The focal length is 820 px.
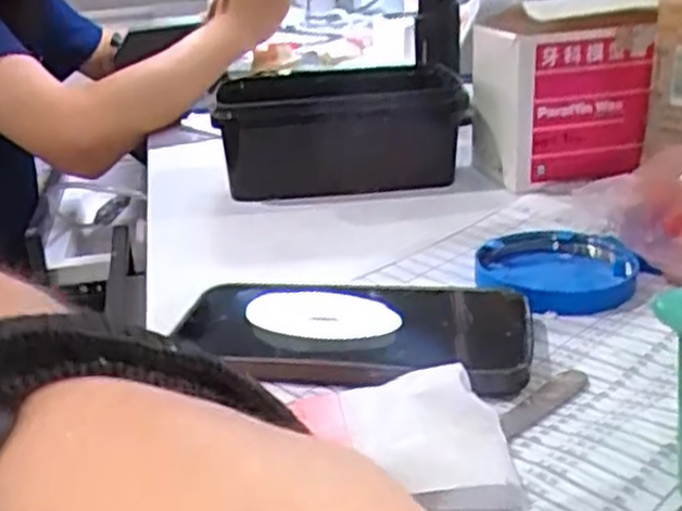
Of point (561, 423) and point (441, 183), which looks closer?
point (561, 423)

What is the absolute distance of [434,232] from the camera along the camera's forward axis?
0.519 metres

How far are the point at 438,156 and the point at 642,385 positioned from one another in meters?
0.284

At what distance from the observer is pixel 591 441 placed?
30.1cm

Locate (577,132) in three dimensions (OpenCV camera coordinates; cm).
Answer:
(16.1, -8.4, 57.6)

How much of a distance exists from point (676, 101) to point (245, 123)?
274mm

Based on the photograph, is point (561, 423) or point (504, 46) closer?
point (561, 423)

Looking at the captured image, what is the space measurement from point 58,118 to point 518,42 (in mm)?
513

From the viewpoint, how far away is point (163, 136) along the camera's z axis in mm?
786

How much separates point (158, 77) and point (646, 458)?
2.311 feet

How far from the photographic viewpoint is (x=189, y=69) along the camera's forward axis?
0.878 m

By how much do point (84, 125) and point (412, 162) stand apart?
16.11 inches

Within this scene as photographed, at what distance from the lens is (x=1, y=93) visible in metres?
0.776

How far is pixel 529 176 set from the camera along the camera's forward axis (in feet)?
1.884

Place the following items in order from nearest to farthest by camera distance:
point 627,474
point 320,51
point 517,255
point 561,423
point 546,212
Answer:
point 627,474, point 561,423, point 517,255, point 546,212, point 320,51

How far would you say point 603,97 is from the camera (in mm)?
570

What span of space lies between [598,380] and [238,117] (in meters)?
0.325

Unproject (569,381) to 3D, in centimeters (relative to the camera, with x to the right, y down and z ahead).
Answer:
(9.3, 5.2, 34.6)

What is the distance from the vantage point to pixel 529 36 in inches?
21.05

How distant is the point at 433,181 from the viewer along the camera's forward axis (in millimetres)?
606

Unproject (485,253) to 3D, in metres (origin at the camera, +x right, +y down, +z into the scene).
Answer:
(0.078, -0.001, 0.454)

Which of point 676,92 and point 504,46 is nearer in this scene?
point 676,92

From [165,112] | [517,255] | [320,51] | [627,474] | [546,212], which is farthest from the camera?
[320,51]
